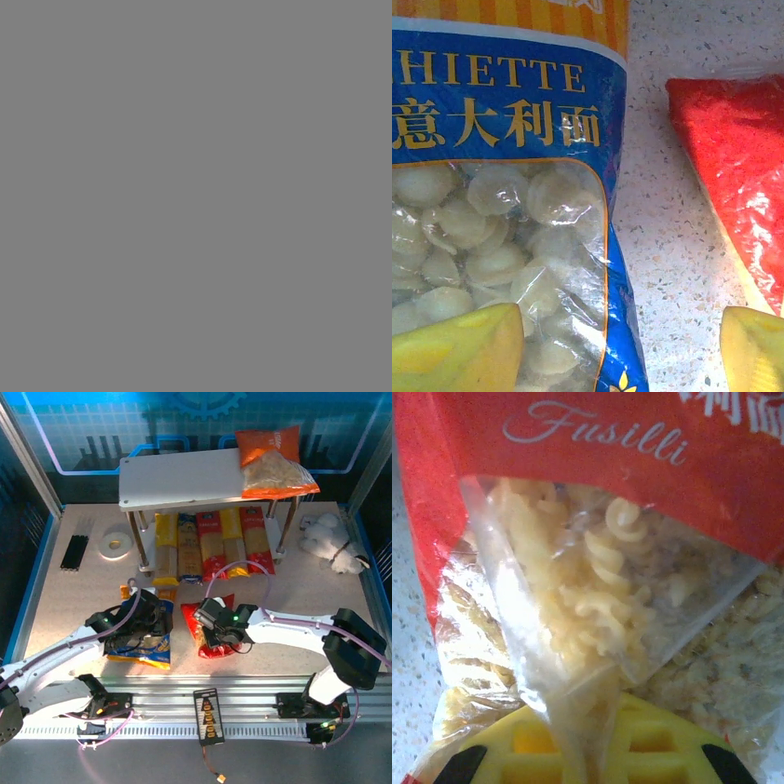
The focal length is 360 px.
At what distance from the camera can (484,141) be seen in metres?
0.124

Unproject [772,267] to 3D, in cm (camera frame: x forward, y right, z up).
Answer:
(16.4, 8.7, -3.4)

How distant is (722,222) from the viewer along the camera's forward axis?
16.8cm

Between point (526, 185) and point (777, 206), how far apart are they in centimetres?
11.0

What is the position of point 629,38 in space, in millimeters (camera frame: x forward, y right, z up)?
(199, 23, 88)

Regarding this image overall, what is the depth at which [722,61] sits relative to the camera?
8.29 inches

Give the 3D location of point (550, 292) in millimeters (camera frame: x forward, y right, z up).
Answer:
(140, -14, -37)

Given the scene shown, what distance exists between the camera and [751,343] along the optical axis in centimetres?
7.0

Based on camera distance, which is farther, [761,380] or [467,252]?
[467,252]

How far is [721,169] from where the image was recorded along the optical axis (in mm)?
163

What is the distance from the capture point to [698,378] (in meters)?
0.194

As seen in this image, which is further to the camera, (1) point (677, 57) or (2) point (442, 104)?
(1) point (677, 57)

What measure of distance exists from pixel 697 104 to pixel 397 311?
0.496 feet

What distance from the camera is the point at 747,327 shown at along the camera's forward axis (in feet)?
0.241

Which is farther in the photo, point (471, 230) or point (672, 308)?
point (672, 308)

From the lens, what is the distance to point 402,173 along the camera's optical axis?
0.409ft

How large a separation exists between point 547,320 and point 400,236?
6.1cm

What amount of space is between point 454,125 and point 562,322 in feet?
0.265

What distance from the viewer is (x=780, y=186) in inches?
6.02

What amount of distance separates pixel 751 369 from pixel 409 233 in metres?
0.117

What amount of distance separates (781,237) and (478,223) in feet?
0.430

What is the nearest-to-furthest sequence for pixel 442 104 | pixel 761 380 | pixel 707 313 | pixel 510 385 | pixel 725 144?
pixel 761 380
pixel 510 385
pixel 442 104
pixel 725 144
pixel 707 313

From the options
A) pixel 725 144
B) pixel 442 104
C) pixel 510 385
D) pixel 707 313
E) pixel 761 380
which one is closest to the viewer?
pixel 761 380
